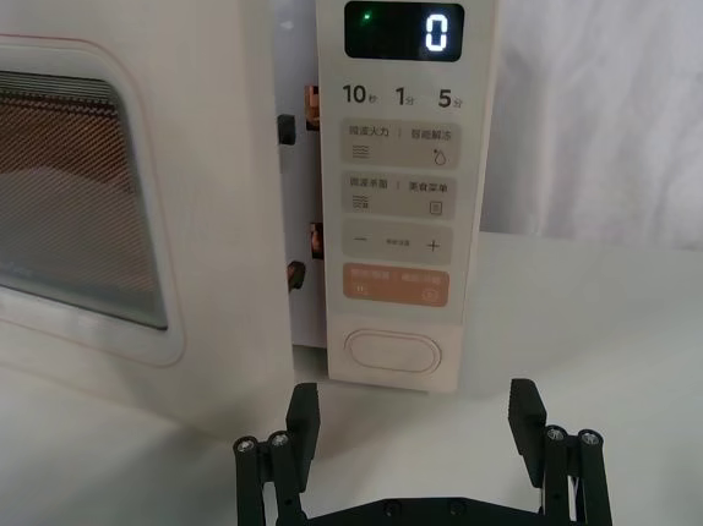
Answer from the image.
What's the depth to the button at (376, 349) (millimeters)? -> Depth: 288 mm.
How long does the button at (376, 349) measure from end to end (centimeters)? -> Probably 5.7 cm.
